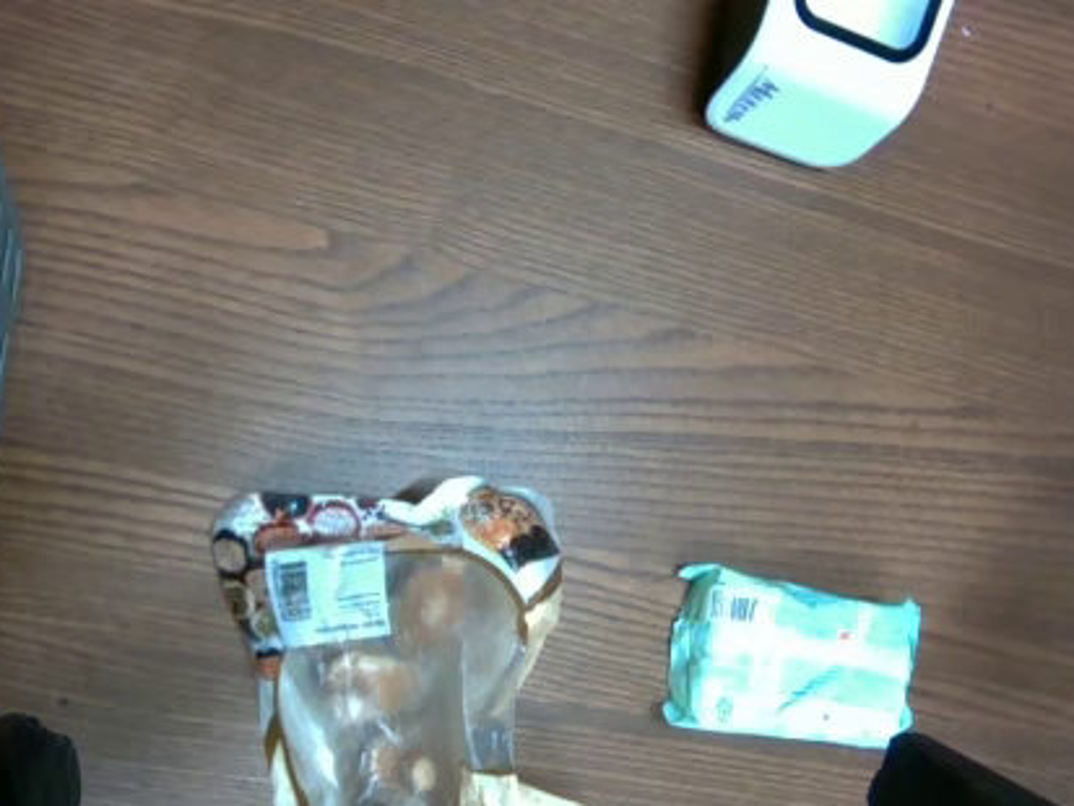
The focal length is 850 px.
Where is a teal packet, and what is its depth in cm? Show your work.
Position in the image: (789, 653)
Endpoints: (671, 643), (912, 670)
Span in the image = sqrt((912 - 671)**2 + (670 - 643)**2) = 243 px
True span ~ 11.8 cm
Distance = focal length * true span / span in the image = 850 * 11.8 / 243 = 41.3 cm
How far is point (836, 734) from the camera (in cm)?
39.8
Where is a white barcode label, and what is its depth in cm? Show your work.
Position in the image: (326, 583)
Endpoints: (271, 600), (384, 589)
Span in the image = sqrt((384 - 271)**2 + (600 - 589)**2) = 114 px
True span ~ 4.7 cm
Distance = focal length * true span / span in the image = 850 * 4.7 / 114 = 35.0 cm
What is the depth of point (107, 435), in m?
0.352
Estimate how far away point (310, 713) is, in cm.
36.2
